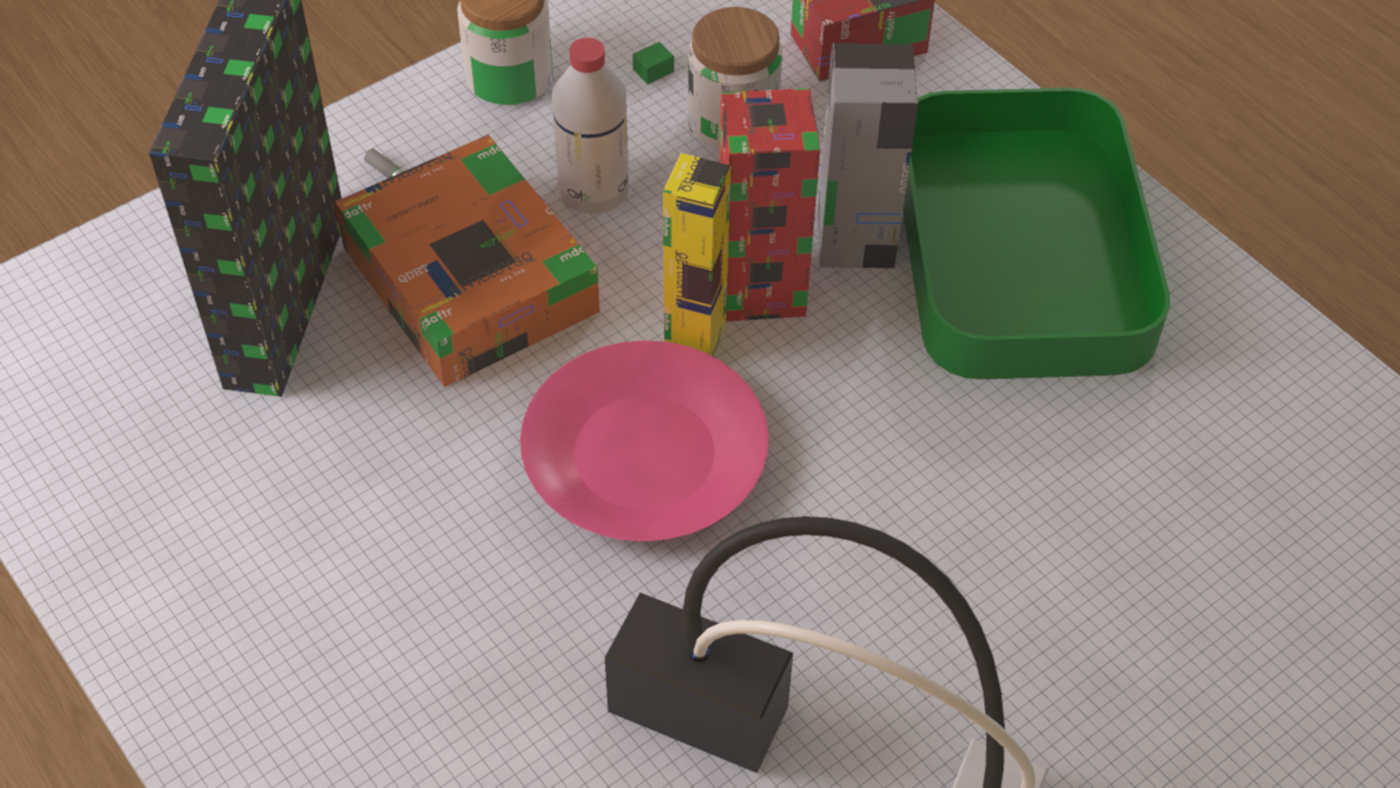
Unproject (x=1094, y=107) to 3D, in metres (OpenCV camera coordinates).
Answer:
(0.365, -0.265, 1.740)

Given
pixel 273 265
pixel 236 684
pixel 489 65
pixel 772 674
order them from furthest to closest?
pixel 489 65 > pixel 273 265 > pixel 236 684 > pixel 772 674

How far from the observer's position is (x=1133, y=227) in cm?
167.7

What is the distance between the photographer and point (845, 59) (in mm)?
1540

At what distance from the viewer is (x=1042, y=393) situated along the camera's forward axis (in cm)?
158.7

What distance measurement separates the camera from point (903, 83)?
1.524m

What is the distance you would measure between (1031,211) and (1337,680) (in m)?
0.511

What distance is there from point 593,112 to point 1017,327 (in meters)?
0.409

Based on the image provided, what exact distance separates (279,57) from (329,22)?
5.234ft

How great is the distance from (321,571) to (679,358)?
13.51 inches

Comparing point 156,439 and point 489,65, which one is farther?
point 489,65

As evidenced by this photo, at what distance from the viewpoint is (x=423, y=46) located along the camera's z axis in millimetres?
2966

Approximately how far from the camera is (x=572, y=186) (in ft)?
5.528

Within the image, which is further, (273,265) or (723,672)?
(273,265)

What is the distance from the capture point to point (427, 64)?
5.983 ft

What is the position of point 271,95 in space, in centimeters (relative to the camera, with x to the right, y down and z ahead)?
(-33.1, -23.0, 145.2)

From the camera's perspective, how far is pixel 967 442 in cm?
155.5

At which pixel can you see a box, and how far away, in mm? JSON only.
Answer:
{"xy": [468, 259], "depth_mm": 1590}
